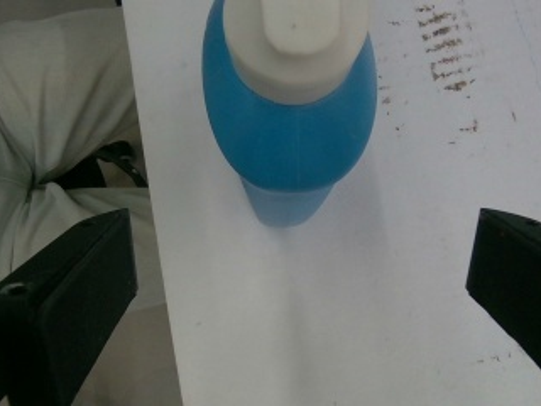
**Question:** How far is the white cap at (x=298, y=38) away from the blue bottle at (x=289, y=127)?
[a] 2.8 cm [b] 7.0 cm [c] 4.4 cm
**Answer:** [a] 2.8 cm

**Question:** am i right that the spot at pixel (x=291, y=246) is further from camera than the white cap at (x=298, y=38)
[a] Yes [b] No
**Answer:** [a] Yes

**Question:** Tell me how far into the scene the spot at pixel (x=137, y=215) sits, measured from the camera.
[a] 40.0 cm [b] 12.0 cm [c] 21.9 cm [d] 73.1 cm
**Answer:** [a] 40.0 cm

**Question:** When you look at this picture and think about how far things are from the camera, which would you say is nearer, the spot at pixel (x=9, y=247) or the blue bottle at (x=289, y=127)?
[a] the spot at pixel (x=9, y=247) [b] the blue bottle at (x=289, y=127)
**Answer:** [b] the blue bottle at (x=289, y=127)

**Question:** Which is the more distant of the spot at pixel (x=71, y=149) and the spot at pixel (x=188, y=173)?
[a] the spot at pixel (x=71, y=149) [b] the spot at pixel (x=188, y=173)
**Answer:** [a] the spot at pixel (x=71, y=149)

